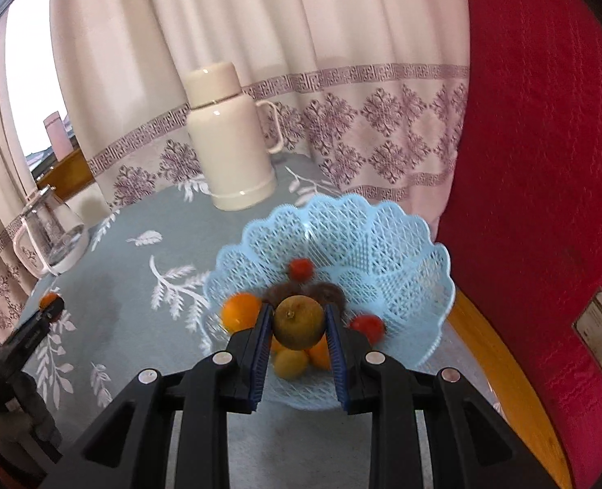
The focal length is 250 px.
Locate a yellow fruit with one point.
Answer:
(291, 363)

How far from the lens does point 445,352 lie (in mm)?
173

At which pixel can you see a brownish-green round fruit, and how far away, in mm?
(299, 322), 108 mm

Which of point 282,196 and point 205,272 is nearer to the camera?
point 205,272

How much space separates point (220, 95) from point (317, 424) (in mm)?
416

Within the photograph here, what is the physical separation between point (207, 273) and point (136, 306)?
0.378 ft

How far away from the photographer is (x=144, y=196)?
0.596 meters

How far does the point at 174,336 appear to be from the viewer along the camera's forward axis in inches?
9.43

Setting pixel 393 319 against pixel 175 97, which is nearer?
pixel 393 319

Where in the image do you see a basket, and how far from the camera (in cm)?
(383, 239), 25.2 cm

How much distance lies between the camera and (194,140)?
35.5cm

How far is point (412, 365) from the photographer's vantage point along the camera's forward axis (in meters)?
0.130

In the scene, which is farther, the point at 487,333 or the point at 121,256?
the point at 487,333

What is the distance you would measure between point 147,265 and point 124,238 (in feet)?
0.490

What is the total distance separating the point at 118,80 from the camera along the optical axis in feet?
1.292

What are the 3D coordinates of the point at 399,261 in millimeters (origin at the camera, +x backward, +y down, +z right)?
(-233, 17, 96)

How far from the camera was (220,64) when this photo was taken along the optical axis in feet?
0.954

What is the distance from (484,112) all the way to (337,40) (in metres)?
0.594

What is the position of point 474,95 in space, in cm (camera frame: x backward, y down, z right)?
(-65.1, -56.3, 65.5)

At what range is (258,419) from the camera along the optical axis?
6.42 inches
